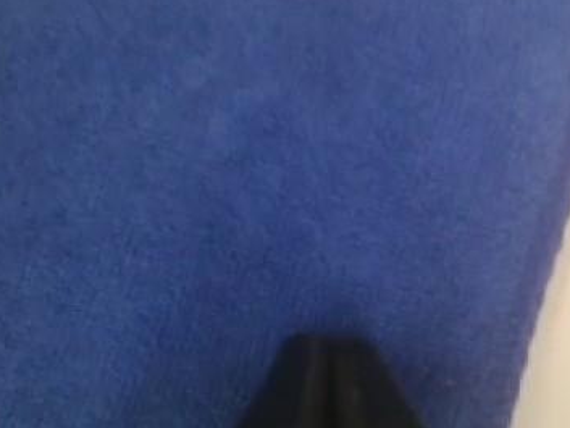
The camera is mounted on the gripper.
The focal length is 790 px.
(1) Give the depth of point <362, 420> relative to the camera. [mm] Return JSON.
Solution: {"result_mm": 92}
(2) please estimate depth for point <496, 318>
[mm] Return JSON.
Solution: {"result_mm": 121}
(3) Check: point <388, 26> nearer than 72 millimeters to camera? Return JSON.
Solution: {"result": false}
(4) How far apart are point <362, 420> and point <268, 231> in real space, point to point? [mm] Return JSON.
Solution: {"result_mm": 37}
